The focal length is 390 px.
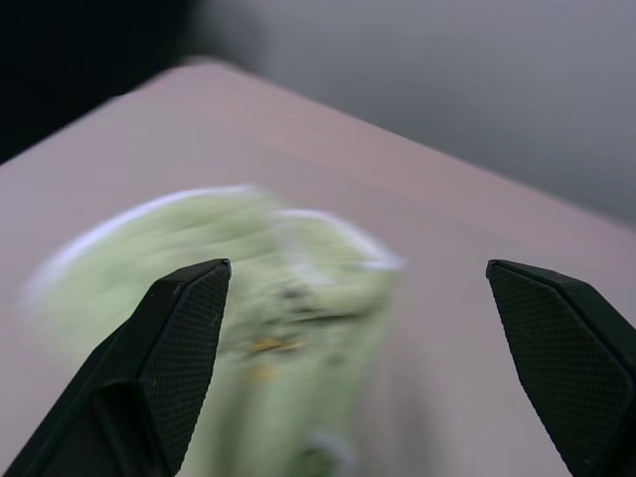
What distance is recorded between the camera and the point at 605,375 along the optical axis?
0.062m

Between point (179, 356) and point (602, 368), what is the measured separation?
0.072 meters

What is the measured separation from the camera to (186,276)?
8.5cm

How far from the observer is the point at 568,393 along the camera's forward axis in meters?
0.071

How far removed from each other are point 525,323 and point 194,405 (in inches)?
2.92

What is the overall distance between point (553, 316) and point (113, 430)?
0.080m

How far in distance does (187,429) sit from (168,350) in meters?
0.020

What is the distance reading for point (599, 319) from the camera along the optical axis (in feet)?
0.223

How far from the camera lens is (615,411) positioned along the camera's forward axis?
6.0 centimetres

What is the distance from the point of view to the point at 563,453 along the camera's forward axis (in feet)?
0.238

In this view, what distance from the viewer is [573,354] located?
70 millimetres

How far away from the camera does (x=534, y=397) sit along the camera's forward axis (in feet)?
0.272

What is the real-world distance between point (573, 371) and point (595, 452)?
1.3cm

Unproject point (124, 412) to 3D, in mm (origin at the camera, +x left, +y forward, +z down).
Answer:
(30, 60, 27)

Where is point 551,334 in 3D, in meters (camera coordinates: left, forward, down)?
(-0.046, 0.077, 0.019)

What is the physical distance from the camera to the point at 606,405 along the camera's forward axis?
0.062m

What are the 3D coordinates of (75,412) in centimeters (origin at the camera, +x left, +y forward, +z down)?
(3.4, 5.4, 2.4)
